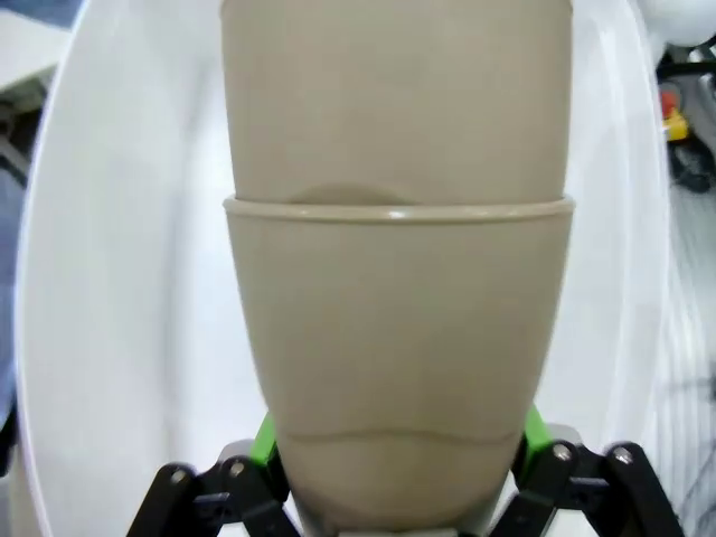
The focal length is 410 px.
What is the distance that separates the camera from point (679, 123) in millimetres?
541

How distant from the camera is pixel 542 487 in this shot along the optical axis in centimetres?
8.0

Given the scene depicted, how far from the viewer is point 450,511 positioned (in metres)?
0.090

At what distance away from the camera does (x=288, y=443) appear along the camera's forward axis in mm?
89

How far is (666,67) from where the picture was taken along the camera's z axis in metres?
0.379

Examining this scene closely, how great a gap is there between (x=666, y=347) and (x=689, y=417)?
11.7cm

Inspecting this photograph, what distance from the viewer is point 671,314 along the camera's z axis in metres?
0.483

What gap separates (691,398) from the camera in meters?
0.431

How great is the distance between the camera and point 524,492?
0.256ft

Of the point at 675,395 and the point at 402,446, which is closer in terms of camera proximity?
the point at 402,446

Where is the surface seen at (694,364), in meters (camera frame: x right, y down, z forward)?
(0.509, 0.134, 0.450)

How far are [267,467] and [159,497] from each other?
3.1 cm

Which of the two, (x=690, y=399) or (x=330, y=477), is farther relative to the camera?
(x=690, y=399)

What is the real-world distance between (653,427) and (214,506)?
0.580 meters

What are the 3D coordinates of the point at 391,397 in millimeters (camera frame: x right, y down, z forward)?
(6, 22, 71)

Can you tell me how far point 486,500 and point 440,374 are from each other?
0.056m

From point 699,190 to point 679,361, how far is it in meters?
0.359

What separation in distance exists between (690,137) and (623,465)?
2.828 ft

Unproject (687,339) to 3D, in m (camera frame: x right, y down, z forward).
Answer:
(0.502, 0.097, 0.466)

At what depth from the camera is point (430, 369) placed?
0.068m
